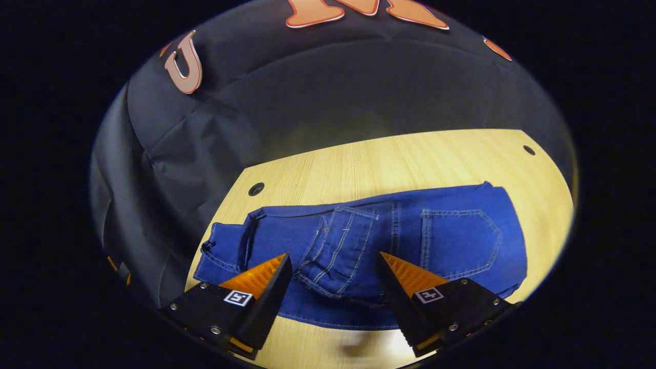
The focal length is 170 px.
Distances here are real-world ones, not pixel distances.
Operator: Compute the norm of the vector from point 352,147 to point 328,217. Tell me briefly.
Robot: Around 25.1 cm.
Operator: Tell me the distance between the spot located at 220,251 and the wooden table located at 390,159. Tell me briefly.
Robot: I get 43.4 cm.
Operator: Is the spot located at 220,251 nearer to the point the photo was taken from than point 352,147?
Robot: yep
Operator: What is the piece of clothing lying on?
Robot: It is lying on a light wooden table.
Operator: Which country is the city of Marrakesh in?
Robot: Morocco
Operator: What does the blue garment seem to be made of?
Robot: It seems to be made of denim.
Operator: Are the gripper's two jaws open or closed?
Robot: Open
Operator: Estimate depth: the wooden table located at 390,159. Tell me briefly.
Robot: It's 35.0 cm away.
